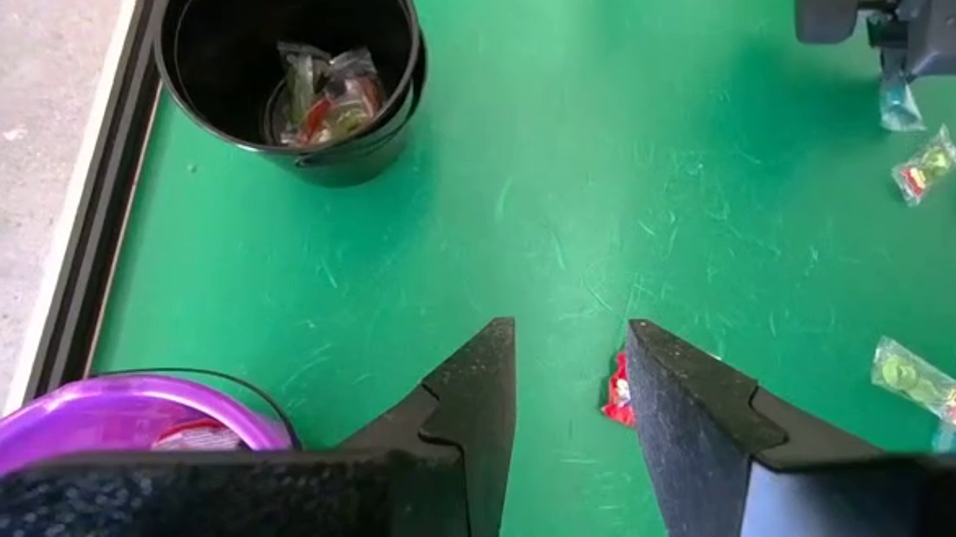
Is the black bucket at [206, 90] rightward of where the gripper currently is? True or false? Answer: false
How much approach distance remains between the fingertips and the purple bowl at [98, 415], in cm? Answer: 11.5 cm
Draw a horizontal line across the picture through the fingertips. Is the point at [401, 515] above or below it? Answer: below
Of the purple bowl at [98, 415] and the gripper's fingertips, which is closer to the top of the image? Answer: the gripper's fingertips
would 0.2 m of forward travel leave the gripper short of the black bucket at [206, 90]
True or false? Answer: true
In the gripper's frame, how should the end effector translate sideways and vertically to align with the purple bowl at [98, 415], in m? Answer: left by 0.220 m / down by 0.109 m
